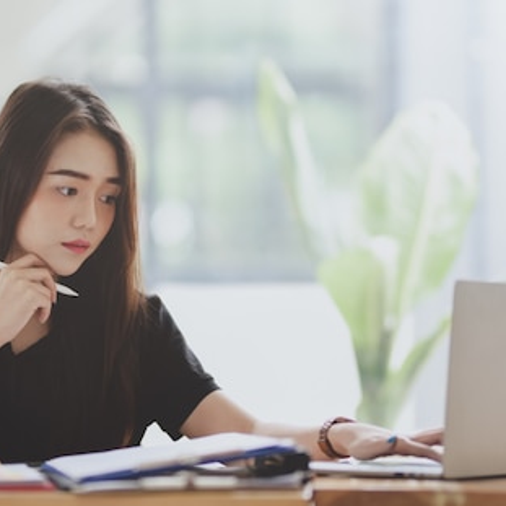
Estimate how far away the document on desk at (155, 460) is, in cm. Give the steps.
Endpoints: (48, 478), (289, 439)
Real span ≈ 34.7 cm
Apparent span = √((289 - 48)² + (478 - 439)²) = 244 px
Focal length ≈ 1220 px
Distance = focal length × real span / apparent span = 1220 × 34.7 / 244 = 173.5 cm
